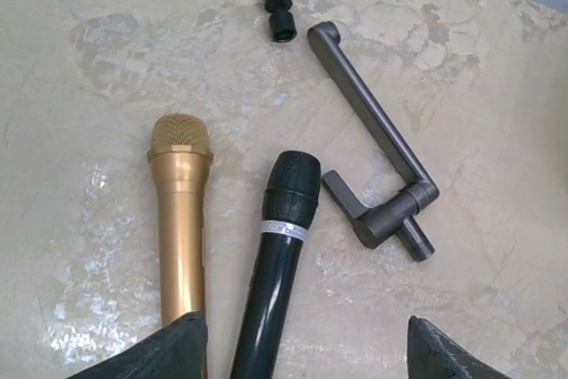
Would turning the camera right swing it away from or toward the grey metal crank-shaped bar at pixel (387, 137)?
toward
If this photo were flipped left-to-right, would the gold microphone at pixel (181, 236) be to the left or right of the grey metal crank-shaped bar at pixel (387, 137)?
right
If this photo were cut into a left photo and a right photo, which one, right or left, would the gold microphone at pixel (181, 236) mostly fit into?
left
